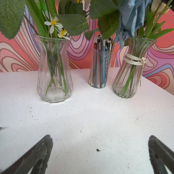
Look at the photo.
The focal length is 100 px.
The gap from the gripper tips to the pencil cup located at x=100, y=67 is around 0.312 m.
